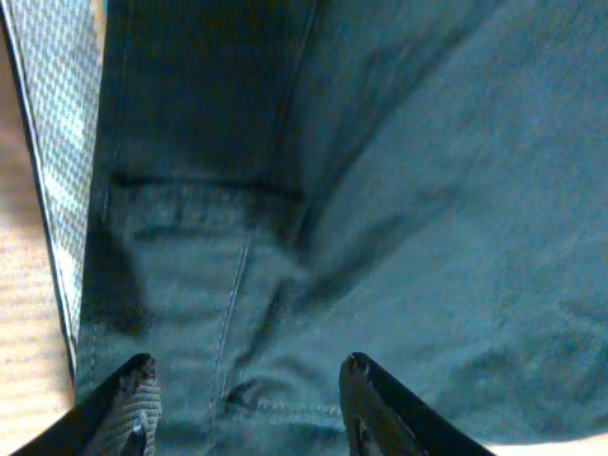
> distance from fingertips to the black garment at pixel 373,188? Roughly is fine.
6 cm
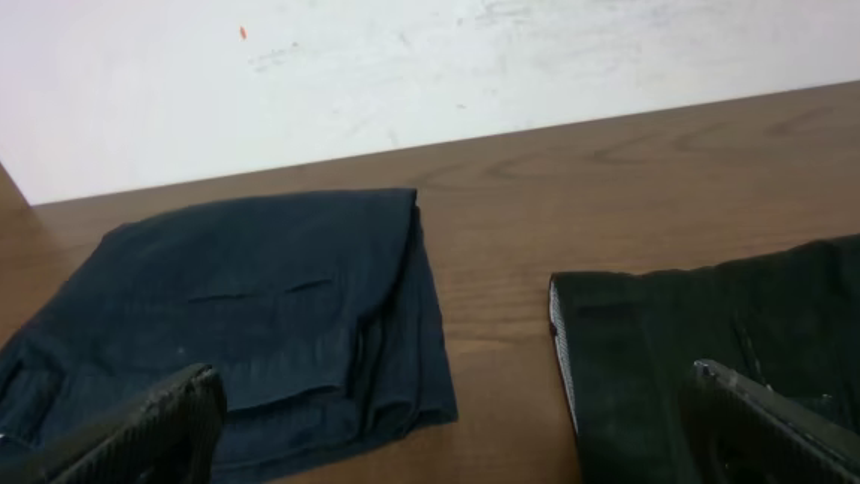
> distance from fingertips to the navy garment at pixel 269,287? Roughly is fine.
25 cm
